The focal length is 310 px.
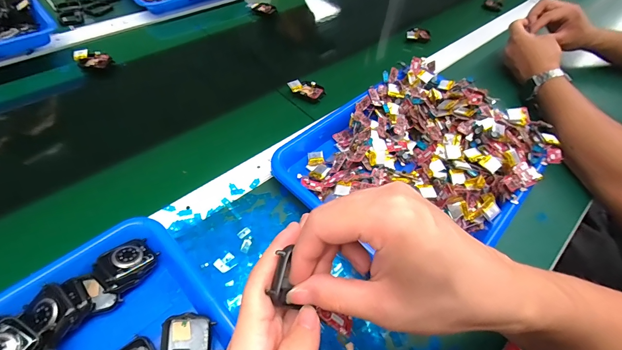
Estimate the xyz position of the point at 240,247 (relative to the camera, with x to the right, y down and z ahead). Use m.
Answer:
(-0.076, 0.078, 0.333)

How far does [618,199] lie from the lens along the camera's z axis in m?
0.391

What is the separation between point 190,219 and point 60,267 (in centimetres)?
11.9

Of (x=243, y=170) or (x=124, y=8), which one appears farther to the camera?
(x=124, y=8)

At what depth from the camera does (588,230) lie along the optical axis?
1.945ft

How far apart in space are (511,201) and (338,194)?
0.672ft

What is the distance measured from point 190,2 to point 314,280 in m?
0.646

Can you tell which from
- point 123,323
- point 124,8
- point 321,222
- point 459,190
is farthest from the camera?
point 124,8

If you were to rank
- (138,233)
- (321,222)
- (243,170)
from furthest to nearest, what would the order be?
(243,170), (138,233), (321,222)

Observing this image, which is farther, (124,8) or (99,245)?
(124,8)

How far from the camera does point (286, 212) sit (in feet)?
1.194

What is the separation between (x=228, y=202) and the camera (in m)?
0.365

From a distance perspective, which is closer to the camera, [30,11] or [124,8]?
[30,11]

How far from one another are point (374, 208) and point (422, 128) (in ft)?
0.989

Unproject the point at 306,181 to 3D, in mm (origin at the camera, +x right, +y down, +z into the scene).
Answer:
(-5, 8, 368)

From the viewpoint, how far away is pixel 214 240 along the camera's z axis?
0.336 m

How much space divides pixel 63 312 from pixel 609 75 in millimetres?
947

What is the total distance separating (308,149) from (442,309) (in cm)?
28.5

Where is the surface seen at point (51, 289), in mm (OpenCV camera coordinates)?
(-223, 99, 266)

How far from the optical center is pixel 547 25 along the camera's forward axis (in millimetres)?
603

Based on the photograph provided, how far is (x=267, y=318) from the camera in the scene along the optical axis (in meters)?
0.170

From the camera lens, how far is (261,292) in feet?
0.578

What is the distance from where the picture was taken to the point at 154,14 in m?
0.598
